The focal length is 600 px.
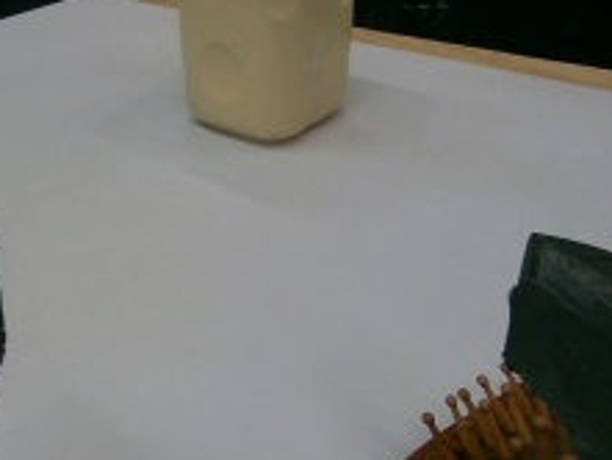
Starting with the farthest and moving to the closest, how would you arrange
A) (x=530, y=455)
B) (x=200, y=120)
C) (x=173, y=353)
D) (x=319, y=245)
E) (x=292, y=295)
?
1. (x=200, y=120)
2. (x=319, y=245)
3. (x=292, y=295)
4. (x=173, y=353)
5. (x=530, y=455)

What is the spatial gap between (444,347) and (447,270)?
1.81 inches

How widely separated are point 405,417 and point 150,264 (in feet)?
0.404

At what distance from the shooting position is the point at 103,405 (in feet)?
0.636

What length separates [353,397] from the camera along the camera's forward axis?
8.01 inches

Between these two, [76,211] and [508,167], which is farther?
[508,167]

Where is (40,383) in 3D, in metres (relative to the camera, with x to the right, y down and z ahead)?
(-0.093, 0.054, 0.199)

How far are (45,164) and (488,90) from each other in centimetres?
29.2

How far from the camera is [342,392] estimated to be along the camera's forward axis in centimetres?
20.6

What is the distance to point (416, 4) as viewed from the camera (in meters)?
1.916

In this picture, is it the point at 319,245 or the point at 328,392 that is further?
the point at 319,245

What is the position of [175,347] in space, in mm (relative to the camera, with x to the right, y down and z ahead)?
(-48, 43, 218)

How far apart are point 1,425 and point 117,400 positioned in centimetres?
3.9

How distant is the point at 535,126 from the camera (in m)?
0.381

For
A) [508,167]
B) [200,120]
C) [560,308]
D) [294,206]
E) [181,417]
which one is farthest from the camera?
[200,120]

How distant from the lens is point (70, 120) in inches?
15.07

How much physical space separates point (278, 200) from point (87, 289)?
0.107 metres

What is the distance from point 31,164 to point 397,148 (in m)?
0.211

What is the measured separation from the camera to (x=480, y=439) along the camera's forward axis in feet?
0.533

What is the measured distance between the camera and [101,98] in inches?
16.39

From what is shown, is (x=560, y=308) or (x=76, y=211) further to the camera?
(x=76, y=211)

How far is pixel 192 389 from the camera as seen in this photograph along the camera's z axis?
203 mm

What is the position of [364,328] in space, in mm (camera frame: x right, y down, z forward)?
(20, 36, 231)
